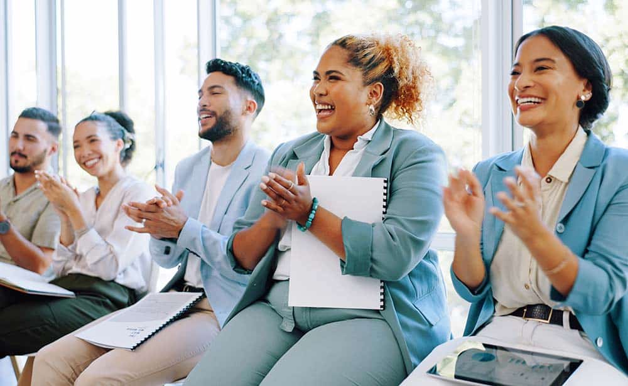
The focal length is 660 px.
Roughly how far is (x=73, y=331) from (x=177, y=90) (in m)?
1.71

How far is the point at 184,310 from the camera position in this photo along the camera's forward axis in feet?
7.36

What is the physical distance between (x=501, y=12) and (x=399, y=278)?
1.32 metres

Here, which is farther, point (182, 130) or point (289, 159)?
point (182, 130)

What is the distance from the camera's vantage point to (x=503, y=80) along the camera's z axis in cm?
255

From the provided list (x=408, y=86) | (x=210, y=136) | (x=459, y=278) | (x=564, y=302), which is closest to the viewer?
(x=564, y=302)

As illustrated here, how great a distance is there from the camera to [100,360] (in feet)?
6.81

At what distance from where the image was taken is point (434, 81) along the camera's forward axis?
2.20 metres

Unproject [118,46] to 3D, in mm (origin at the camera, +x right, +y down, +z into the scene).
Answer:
(-1202, -903, 4039)

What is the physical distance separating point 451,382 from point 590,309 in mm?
338

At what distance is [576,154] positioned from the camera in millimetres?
1661

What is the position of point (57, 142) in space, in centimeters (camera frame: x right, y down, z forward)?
(-140, -27, 360)

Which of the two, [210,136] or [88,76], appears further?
[88,76]

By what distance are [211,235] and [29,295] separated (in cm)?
96

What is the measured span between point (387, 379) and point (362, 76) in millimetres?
888

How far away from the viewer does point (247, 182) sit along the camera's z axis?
8.06 feet

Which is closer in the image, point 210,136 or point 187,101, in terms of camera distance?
point 210,136

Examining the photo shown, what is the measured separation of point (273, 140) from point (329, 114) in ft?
4.88

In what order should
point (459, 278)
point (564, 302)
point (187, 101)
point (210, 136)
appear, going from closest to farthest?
point (564, 302) → point (459, 278) → point (210, 136) → point (187, 101)

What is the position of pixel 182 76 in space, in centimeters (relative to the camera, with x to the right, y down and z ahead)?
(-76, -67, 379)

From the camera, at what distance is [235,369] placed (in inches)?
68.5

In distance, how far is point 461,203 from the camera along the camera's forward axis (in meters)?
1.56

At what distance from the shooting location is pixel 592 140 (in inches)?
65.9
